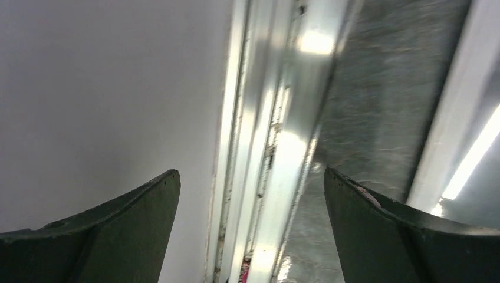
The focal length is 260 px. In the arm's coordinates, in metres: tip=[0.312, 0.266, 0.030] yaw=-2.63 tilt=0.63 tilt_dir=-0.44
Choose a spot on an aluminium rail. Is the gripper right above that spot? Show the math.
Aluminium rail: at (289, 147)
Where the gripper would land: (270, 151)
Gap right in the image ≈ 0.015 m
Gap up in the image ≈ 0.009 m
Image right, in the arm's axes = (cos(yaw), sin(yaw)) = (cos(-2.63), sin(-2.63)) = (-0.872, -0.490)
Image up, in the arm's axes = (-sin(yaw), cos(yaw)) = (0.490, -0.872)
Move = gap right × image right + gap up × image up = 0.015 × (-0.872, -0.490) + 0.009 × (0.490, -0.872) = (-0.009, -0.015) m
Target = tip + move = (0.312, 0.266) + (-0.009, -0.015) = (0.303, 0.251) m
Distance to move = √((-0.009)² + (-0.015)²) = 0.017 m
Lined up (within 0.02 m)? 0.017 < 0.02, so yes
